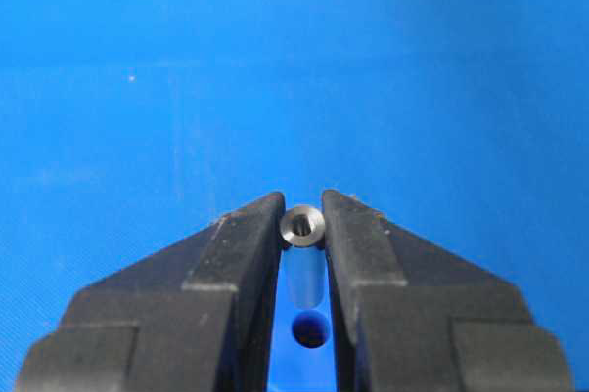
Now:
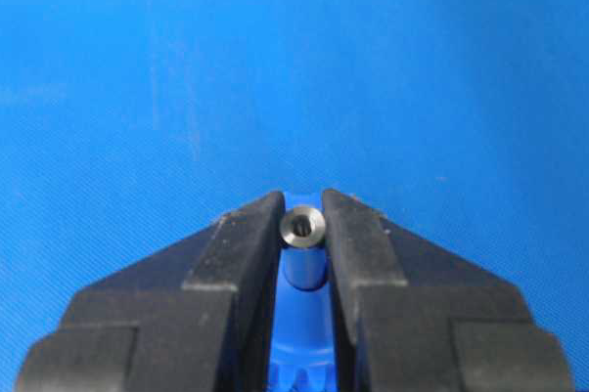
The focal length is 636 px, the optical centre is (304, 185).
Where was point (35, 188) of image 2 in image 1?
[75, 259]
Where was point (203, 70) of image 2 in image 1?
[219, 152]
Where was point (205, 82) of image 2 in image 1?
[222, 163]
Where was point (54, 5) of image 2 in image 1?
[90, 96]
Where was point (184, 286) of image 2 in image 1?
on the gripper
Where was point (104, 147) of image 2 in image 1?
[134, 222]
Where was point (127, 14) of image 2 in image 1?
[153, 103]
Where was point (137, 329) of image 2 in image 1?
on the gripper
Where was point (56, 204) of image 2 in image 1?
[93, 273]
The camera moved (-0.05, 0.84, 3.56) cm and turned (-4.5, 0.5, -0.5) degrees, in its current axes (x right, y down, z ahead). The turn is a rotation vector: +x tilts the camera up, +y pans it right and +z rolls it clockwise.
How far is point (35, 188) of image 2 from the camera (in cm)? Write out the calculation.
In image 1: (75, 259)
Lens distortion: small
Corrected for the turn = (75, 259) rotated by (4.5, -0.5, 0.5) degrees = (70, 207)
Disparity in x = 70 − 35 = 35 px
Pixels from centre = 70 − 304 = -234 px
Depth = (focal length × move right − pixels from centre × move ahead) ÷ disparity = (636 × (-0.05) − (-234) × 3.56) ÷ 35 = (-31.8 − (-833.04)) ÷ 35 = 801.24 ÷ 35 = 22.9 cm
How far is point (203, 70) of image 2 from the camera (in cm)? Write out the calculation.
In image 1: (219, 152)
Lens distortion: small
Corrected for the turn = (219, 152) rotated by (4.5, -0.5, 0.5) degrees = (213, 101)
Disparity in y = 101 − 70 = 31 px
Pixels from centre = 101 − 185 = -84 px
Depth = (focal length × move down − pixels from centre × move ahead) ÷ disparity = (636 × 0.84 − (-84) × 3.56) ÷ 31 = (534.24 − (-299.04)) ÷ 31 = 833.28 ÷ 31 = 26.9 cm
